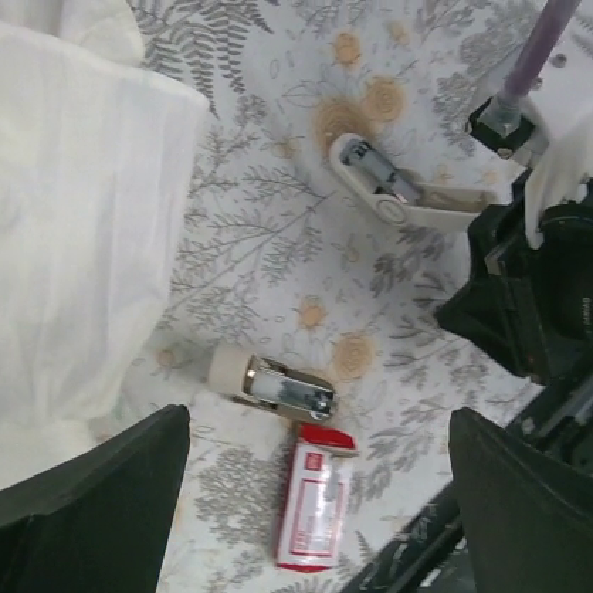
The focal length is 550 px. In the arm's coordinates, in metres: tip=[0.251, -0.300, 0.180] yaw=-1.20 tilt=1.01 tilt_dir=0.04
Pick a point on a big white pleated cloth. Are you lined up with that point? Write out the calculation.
Big white pleated cloth: pixel (34, 155)
Going straight down, the gripper lands at: (174, 397)
Offset right in the picture: about -0.070 m
Offset up in the picture: about 0.107 m
Picture right, in the arm's axes = (cos(yaw), sin(yaw)) = (cos(-1.20), sin(-1.20)) = (0.362, -0.932)
Picture up, in the arm's axes = (-sin(yaw), cos(yaw)) = (0.932, 0.362)
Move = offset right * picture right + offset up * picture up = -0.070 * (0.362, -0.932) + 0.107 * (0.932, 0.362) = (0.074, 0.104) m
New position = tip + move = (0.251, -0.300) + (0.074, 0.104) = (0.325, -0.196) m
Distance to move = sqrt(0.074^2 + 0.104^2) = 0.128 m
Lined up (within 0.02 m)? 0.128 >= 0.02, so no
